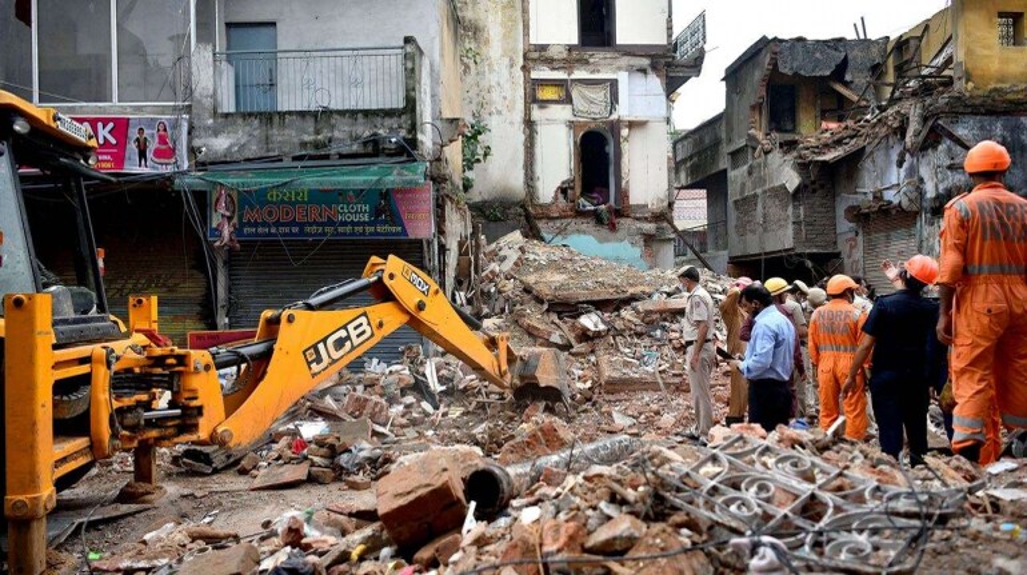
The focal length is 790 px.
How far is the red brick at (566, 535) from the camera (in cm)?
315.0
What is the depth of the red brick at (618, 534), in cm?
306.1
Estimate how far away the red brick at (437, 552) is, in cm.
373.2
